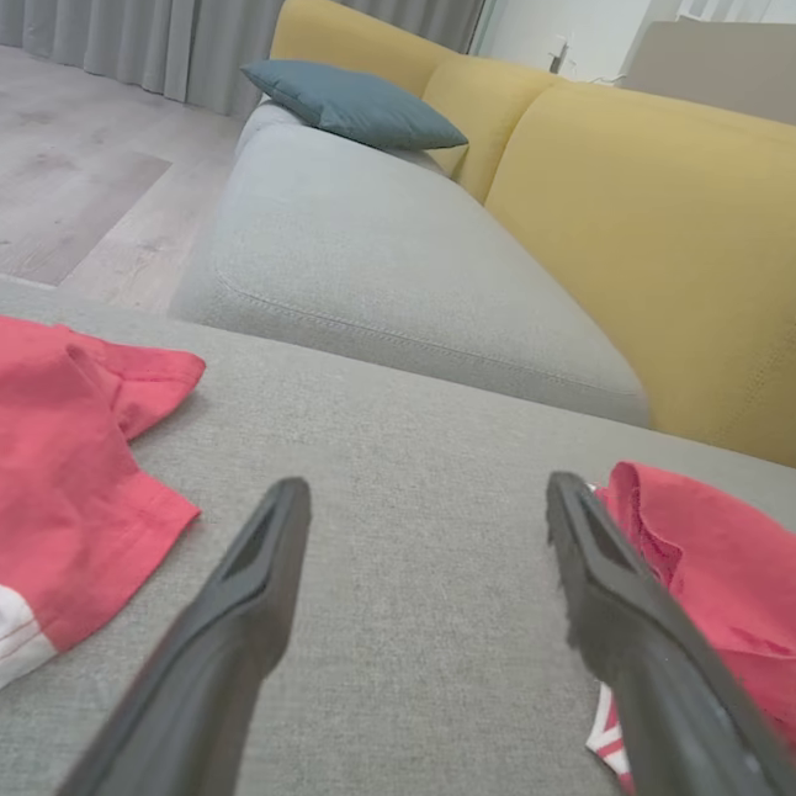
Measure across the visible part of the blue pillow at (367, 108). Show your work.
True size ≈ 65.1 cm
Edges: (243, 67), (466, 142)
Size in the image = √((466 − 243)² + (142 − 67)²) = 235 px
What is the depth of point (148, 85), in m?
3.098
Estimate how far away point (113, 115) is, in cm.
241.2
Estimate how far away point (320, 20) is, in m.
2.431
